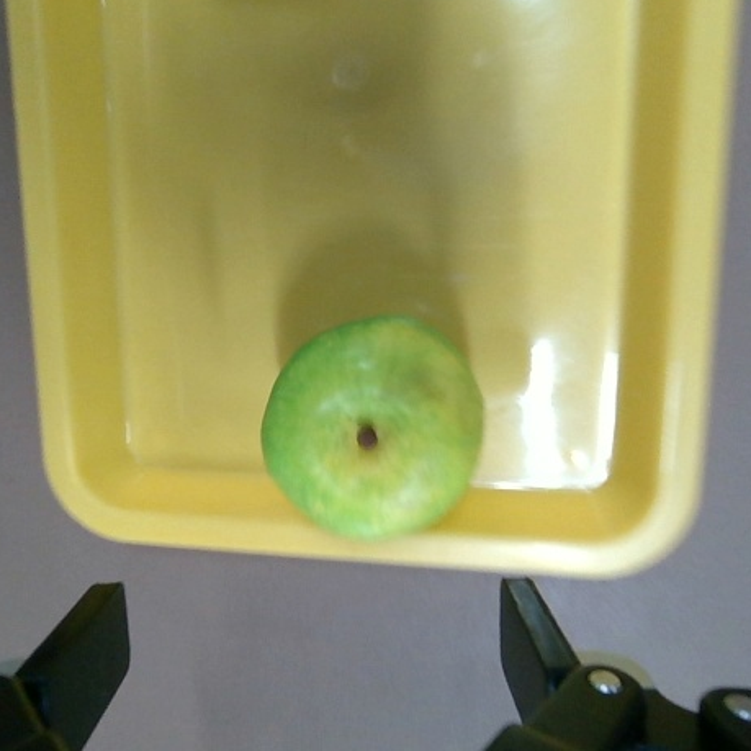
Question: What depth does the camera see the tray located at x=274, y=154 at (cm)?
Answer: 26.0 centimeters

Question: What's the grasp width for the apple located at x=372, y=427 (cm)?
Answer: 7.4 centimeters

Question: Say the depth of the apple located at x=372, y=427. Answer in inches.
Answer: 7.7 inches

